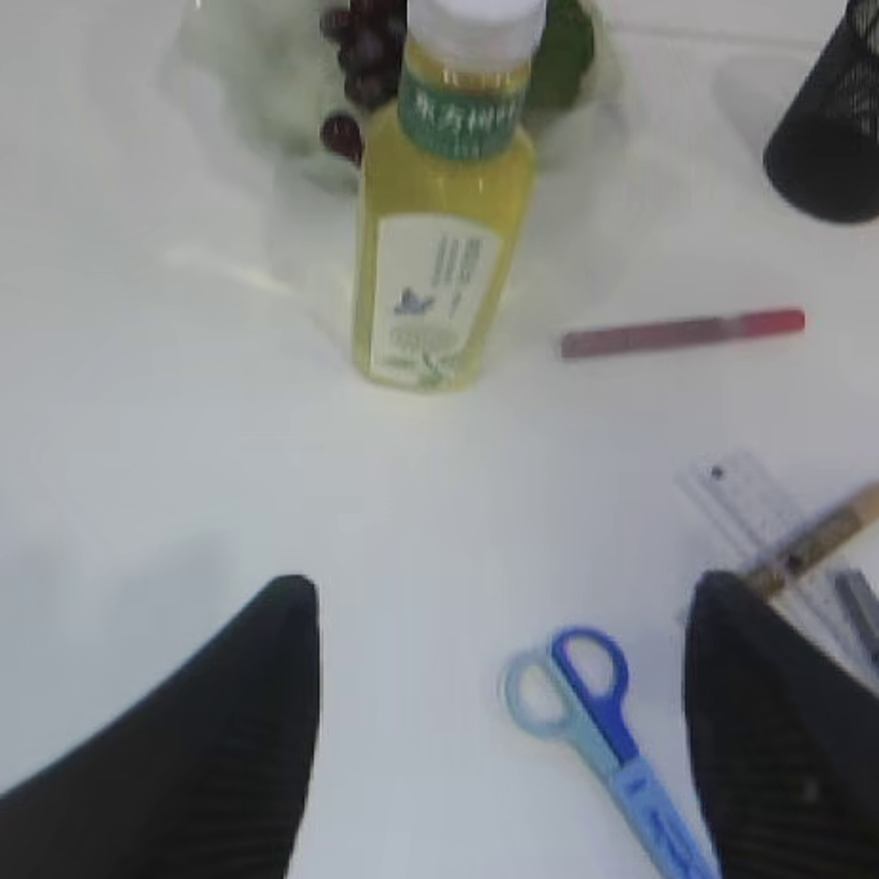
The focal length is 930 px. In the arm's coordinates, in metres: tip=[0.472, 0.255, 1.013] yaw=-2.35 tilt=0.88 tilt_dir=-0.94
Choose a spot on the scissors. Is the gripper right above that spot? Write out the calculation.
Scissors: at (588, 725)
Spot straight below the gripper: (359, 809)
Error right in the picture ~ 0.086 m
Error up in the picture ~ 0.031 m
Picture right, in the arm's axes = (cos(yaw), sin(yaw)) = (cos(-2.35), sin(-2.35)) = (-0.703, -0.711)
Picture up, in the arm's axes = (-sin(yaw), cos(yaw)) = (0.711, -0.703)
Move = error right * picture right + error up * picture up = 0.086 * (-0.703, -0.711) + 0.031 * (0.711, -0.703) = (-0.038, -0.083) m
Target = tip + move = (0.472, 0.255) + (-0.038, -0.083) = (0.434, 0.172) m
Distance to move = sqrt((-0.038)**2 + (-0.083)**2) = 0.091 m
Lined up (within 0.02 m)? 0.091 >= 0.02, so no
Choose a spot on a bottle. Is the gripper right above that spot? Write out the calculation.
Bottle: at (449, 166)
Spot straight below the gripper: (359, 809)
Error right in the picture ~ 0.007 m
Error up in the picture ~ 0.187 m
Picture right, in the arm's axes = (cos(yaw), sin(yaw)) = (cos(-2.35), sin(-2.35)) = (-0.703, -0.711)
Picture up, in the arm's axes = (-sin(yaw), cos(yaw)) = (0.711, -0.703)
Move = error right * picture right + error up * picture up = 0.007 * (-0.703, -0.711) + 0.187 * (0.711, -0.703) = (0.128, -0.136) m
Target = tip + move = (0.472, 0.255) + (0.128, -0.136) = (0.600, 0.119) m
Distance to move = sqrt(0.128**2 + (-0.136)**2) = 0.187 m
Lined up (within 0.02 m)? 0.187 >= 0.02, so no
